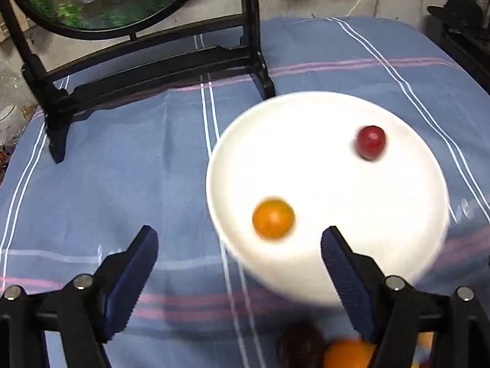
Consider the black stand near (152,74). Is the orange tomato near (273,218) to its right or its left in the image?
=> Right
Check this for me: is the orange tomato near (273,218) narrower than 2 cm?
=> No
Which way does the black stand near (152,74) have to go in the picture to reach the orange tomato near (273,218)? Up or down?
=> Down
Moving the black stand near (152,74) so it sits at the orange tomato near (273,218): farther from the camera, or closer to the camera?
=> Closer
